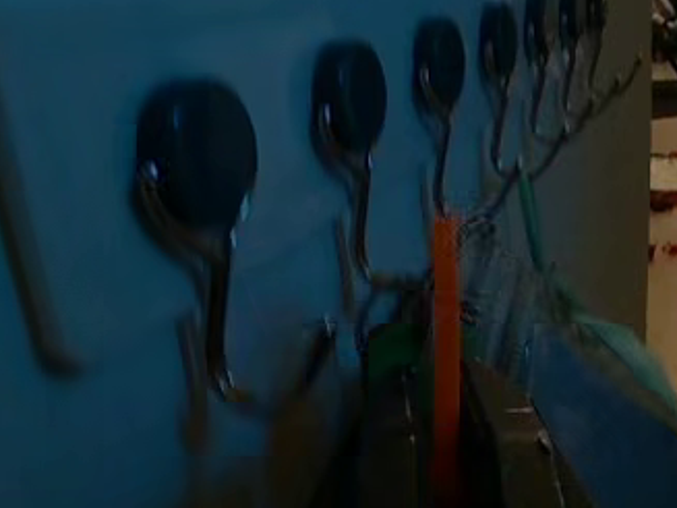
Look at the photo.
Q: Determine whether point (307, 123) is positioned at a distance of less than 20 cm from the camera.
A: yes
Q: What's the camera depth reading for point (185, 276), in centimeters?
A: ~10.4 cm
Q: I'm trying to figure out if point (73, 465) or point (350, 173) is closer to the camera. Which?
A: point (73, 465)
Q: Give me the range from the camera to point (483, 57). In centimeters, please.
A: ~19.8 cm
